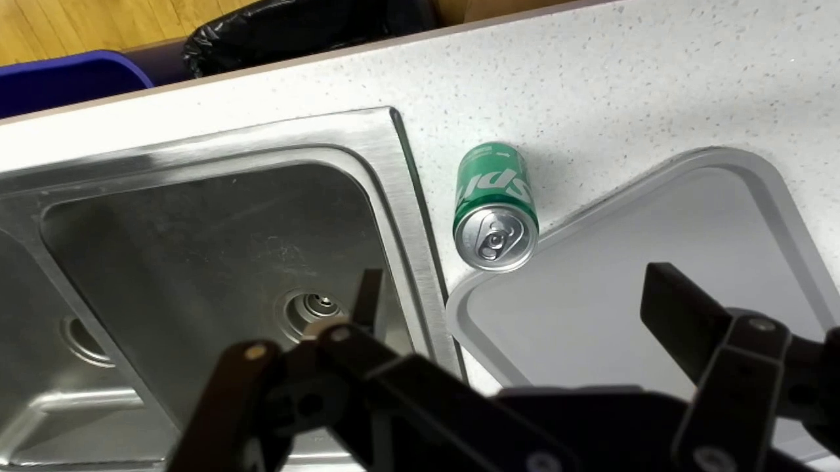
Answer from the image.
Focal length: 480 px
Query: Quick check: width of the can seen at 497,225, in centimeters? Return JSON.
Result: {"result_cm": 5.1}
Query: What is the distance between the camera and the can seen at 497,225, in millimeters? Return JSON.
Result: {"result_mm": 308}
